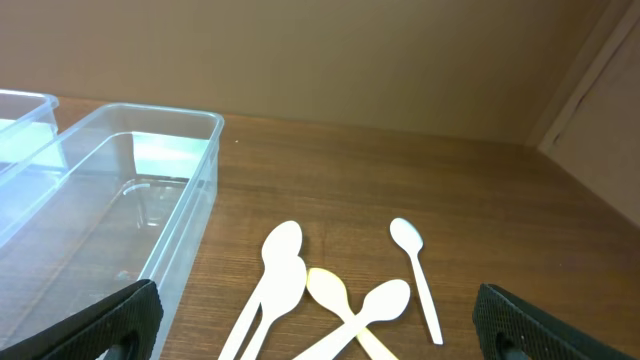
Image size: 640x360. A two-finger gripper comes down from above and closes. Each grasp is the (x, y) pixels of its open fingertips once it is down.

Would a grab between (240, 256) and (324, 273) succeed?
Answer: Yes

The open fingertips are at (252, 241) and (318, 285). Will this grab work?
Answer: Yes

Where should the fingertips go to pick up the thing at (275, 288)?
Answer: [[251, 266], [314, 269]]

